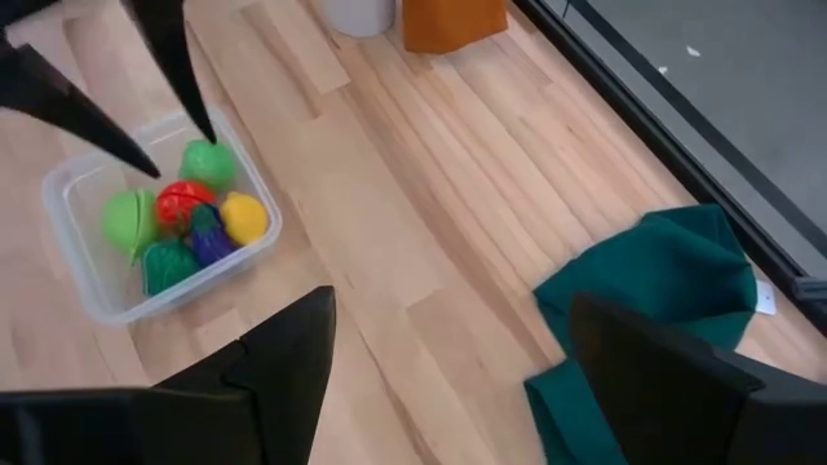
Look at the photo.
How far apart sideways are the gripper tips and the dark green cloth near [659, 277], and in what direction in centimeters? Roughly is fine. Answer: right by 23 cm
How far forward must the end effector still travel before its fingertips draw even with the dark green cloth near [659, 277] in centimeters? Roughly is fine. Answer: 27 cm
